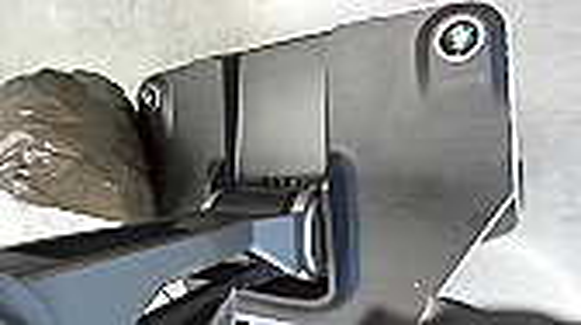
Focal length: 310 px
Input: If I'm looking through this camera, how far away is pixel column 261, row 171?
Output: Around 55.2 cm.
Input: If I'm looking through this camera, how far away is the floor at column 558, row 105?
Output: Around 55.8 cm.
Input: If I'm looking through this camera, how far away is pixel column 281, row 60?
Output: Around 55.3 cm.
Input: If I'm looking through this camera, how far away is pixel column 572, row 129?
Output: Around 55.4 cm.
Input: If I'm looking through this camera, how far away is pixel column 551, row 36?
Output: Around 54.9 cm.
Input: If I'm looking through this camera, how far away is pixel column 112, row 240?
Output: Around 23.7 cm.
